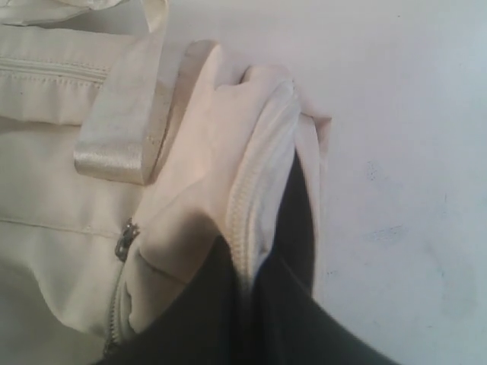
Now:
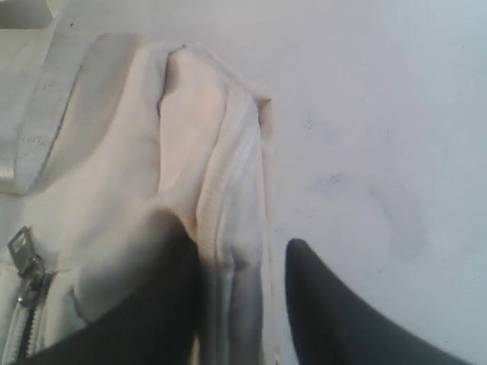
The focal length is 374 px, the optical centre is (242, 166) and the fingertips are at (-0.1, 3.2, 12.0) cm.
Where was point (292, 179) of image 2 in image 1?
[351, 224]
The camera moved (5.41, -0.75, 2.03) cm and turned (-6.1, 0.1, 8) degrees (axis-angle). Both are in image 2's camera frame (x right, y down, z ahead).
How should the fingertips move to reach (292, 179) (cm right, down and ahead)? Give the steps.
Same point in image 1: (351, 224)
Lens distortion: small
Corrected for the turn = (351, 224) rotated by (6.1, -0.1, -8) degrees = (354, 168)
Parallax in x = 354 - 292 = 62 px
Pixels from centre = 354 - 242 = 112 px
Depth = (focal length * move right - pixels from centre * move ahead) / parallax = (374 * 5.41 - 112 * 2.03) / 62 = (2023.34 - 227.36) / 62 = 1795.98 / 62 = 29.0 cm
Right of the camera = (x - centre x) * depth / focal length = (292 - 242) * 29.0 / 374 = 3.9 cm
Down from the camera = (y - centre y) * depth / focal length = (179 - 166) * 29.0 / 374 = 1.0 cm
From the fingertips = (right, down, depth) - fingertips = (3.9, 1.0, 29.0) - (-0.1, 3.2, 12.0) = (4.0, -2.2, 17.0) cm
Between the fingers? no
